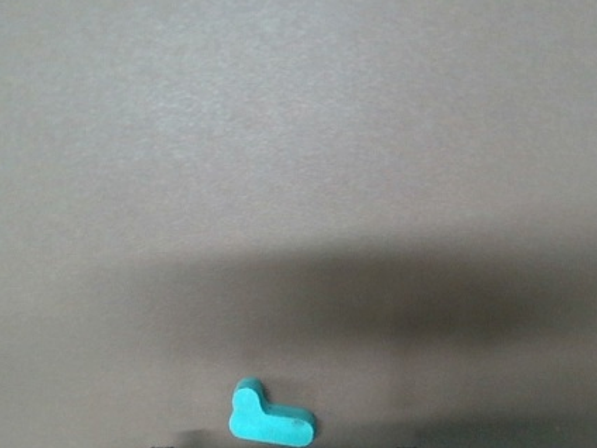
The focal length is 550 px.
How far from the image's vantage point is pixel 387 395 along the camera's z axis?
0.161 m

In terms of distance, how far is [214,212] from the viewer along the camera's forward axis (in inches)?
6.29

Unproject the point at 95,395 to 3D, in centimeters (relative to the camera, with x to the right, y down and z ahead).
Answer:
(-6.3, 5.3, 16.7)

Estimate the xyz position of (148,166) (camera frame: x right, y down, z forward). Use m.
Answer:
(-0.043, -0.016, 0.160)

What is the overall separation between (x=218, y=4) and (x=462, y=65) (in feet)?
0.227

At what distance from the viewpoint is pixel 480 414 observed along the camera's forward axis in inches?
6.29

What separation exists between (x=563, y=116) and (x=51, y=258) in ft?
0.503

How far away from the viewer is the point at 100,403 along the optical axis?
16.7 centimetres

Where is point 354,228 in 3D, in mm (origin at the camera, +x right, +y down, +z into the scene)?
(16, 2, 158)

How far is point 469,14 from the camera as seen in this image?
15.1 cm

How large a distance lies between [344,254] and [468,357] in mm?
48

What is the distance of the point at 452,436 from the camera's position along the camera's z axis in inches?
6.33

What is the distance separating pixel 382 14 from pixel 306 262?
7.2cm

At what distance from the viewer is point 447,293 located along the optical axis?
157mm

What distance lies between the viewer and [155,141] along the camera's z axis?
0.159 metres

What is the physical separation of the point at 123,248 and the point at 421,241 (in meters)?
0.087

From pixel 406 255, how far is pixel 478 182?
1.14 inches

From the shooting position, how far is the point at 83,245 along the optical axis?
0.535 ft
